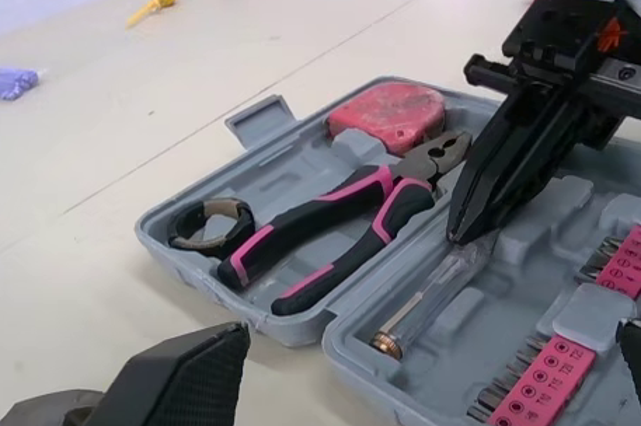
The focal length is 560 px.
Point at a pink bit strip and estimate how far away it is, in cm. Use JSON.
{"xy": [549, 384], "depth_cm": 18.2}
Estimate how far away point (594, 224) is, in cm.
25.4
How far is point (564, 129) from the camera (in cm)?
22.6
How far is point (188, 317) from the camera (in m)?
0.254
